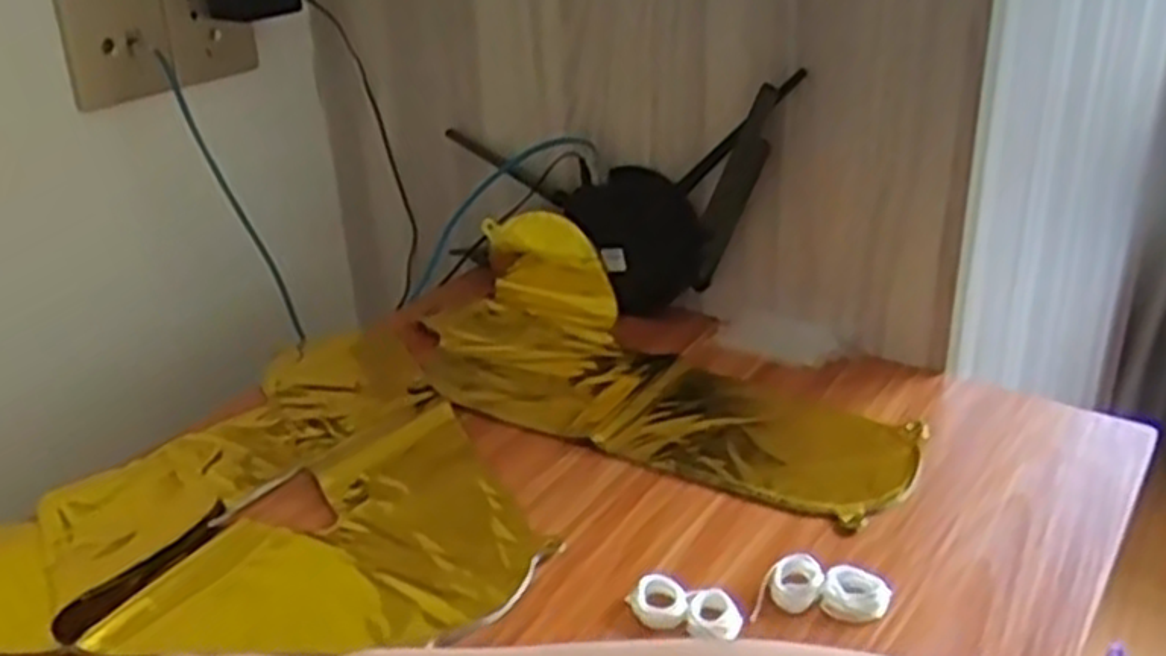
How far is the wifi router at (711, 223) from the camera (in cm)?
82.6
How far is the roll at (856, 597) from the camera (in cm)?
55.2
